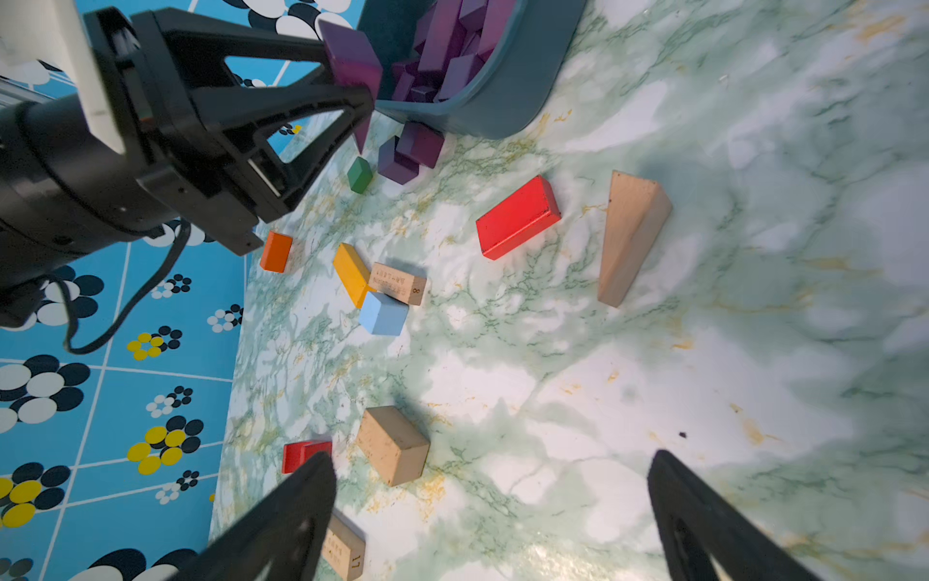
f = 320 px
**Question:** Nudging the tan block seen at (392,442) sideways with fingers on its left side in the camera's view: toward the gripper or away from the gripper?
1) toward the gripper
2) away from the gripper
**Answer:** 1) toward the gripper

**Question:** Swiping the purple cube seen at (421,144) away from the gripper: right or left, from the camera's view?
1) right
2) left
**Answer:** 2) left

